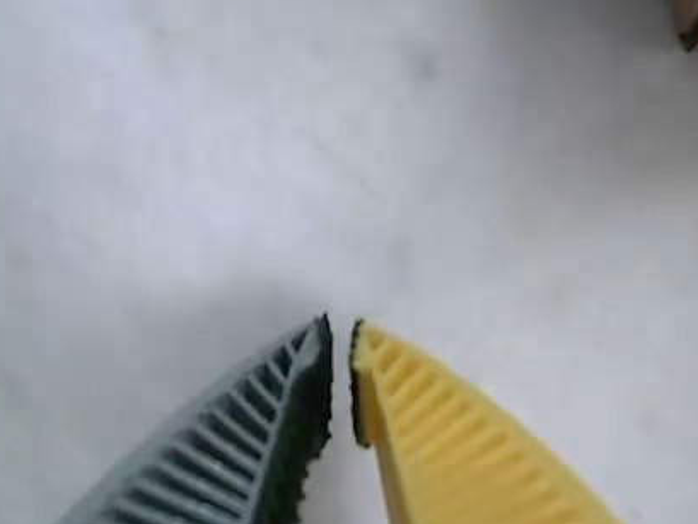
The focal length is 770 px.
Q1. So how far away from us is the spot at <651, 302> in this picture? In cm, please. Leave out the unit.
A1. 15.6

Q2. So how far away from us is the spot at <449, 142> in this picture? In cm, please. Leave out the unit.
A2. 16.6

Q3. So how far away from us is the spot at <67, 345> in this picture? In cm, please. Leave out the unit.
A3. 17.9

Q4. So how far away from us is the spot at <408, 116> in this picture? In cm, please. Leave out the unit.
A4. 16.8

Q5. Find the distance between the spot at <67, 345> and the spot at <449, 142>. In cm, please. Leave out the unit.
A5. 9.7

